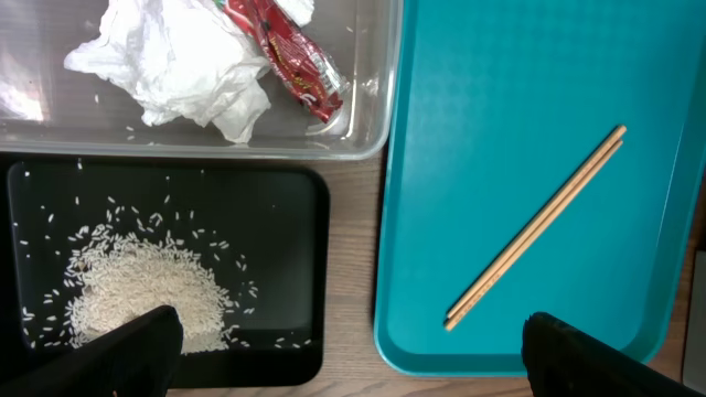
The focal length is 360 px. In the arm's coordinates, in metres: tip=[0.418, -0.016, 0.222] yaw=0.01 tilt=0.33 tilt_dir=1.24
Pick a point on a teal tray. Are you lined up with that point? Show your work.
Teal tray: pixel (531, 72)
Going straight down, the gripper lands at: (323, 201)
Offset right in the picture ≈ 0.183 m
Offset up in the picture ≈ 0.116 m
Picture right, in the arm's axes = (cos(yaw), sin(yaw)) = (cos(0.01), sin(0.01)) = (1.000, 0.010)
Picture up, in the arm's axes = (-sin(yaw), cos(yaw)) = (-0.010, 1.000)
Move = offset right × picture right + offset up × picture up = 0.183 × (1.000, 0.010) + 0.116 × (-0.010, 1.000) = (0.182, 0.118) m
Goal = tip + move = (0.418, -0.016) + (0.182, 0.118) = (0.600, 0.102) m
Length of the move = √(0.182² + 0.118²) = 0.217 m
Lined up (within 0.02 m)? 0.217 ≥ 0.02, so no
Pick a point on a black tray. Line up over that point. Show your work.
Black tray: pixel (260, 204)
Going straight down, the gripper lands at: (323, 201)
Offset right in the picture ≈ -0.054 m
Offset up in the picture ≈ -0.002 m
Picture right, in the arm's axes = (cos(yaw), sin(yaw)) = (cos(0.01), sin(0.01)) = (1.000, 0.010)
Picture up, in the arm's axes = (-sin(yaw), cos(yaw)) = (-0.010, 1.000)
Move = offset right × picture right + offset up × picture up = -0.054 × (1.000, 0.010) + (-0.002) × (-0.010, 1.000) = (-0.054, -0.003) m
Goal = tip + move = (0.418, -0.016) + (-0.054, -0.003) = (0.364, -0.019) m
Length of the move = √((-0.054)² + (-0.003)²) = 0.054 m
Lined up before the move (within 0.02 m)? 0.054 ≥ 0.02, so no
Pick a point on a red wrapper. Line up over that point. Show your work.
Red wrapper: pixel (302, 65)
Going straight down, the gripper lands at: (323, 201)
Offset right in the picture ≈ -0.017 m
Offset up in the picture ≈ 0.107 m
Picture right, in the arm's axes = (cos(yaw), sin(yaw)) = (cos(0.01), sin(0.01)) = (1.000, 0.010)
Picture up, in the arm's axes = (-sin(yaw), cos(yaw)) = (-0.010, 1.000)
Move = offset right × picture right + offset up × picture up = -0.017 × (1.000, 0.010) + 0.107 × (-0.010, 1.000) = (-0.018, 0.107) m
Goal = tip + move = (0.418, -0.016) + (-0.018, 0.107) = (0.400, 0.091) m
Length of the move = √((-0.018)² + 0.107²) = 0.109 m
Lined up before the move (within 0.02 m)? 0.109 ≥ 0.02, so no
